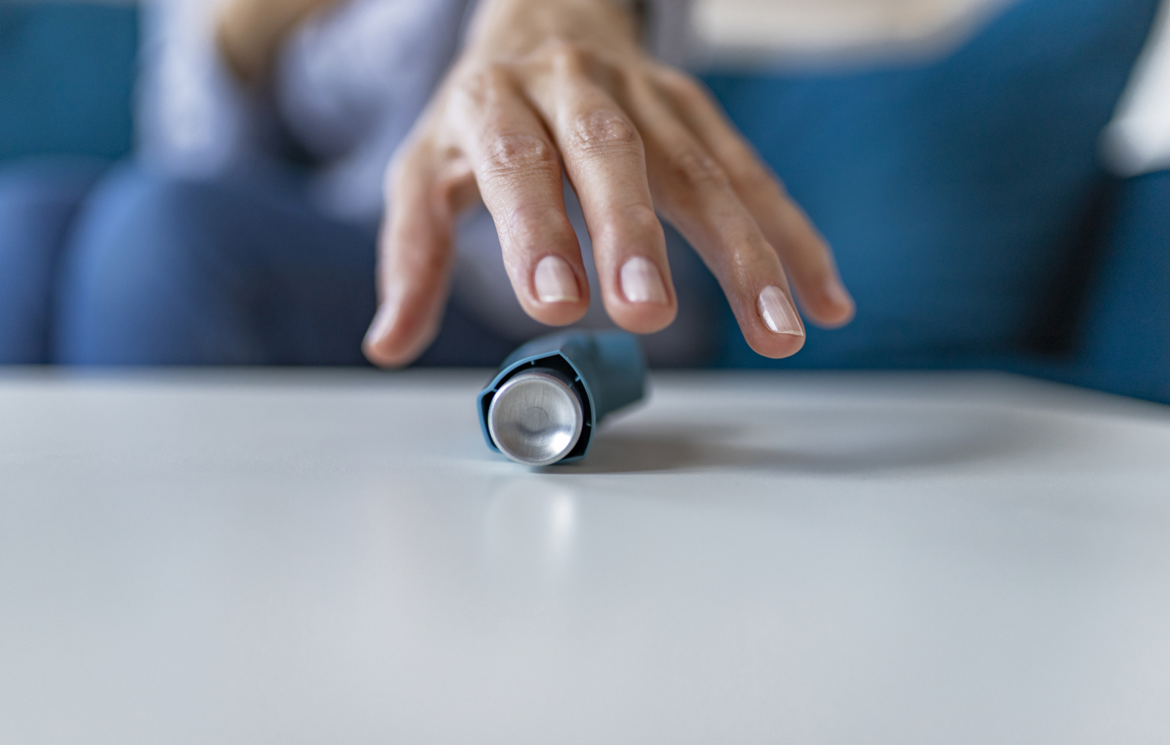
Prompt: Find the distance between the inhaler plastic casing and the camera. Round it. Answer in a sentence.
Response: The scene depth at the inhaler plastic casing is 11 in.

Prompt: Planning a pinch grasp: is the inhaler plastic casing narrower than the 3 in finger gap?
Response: yes

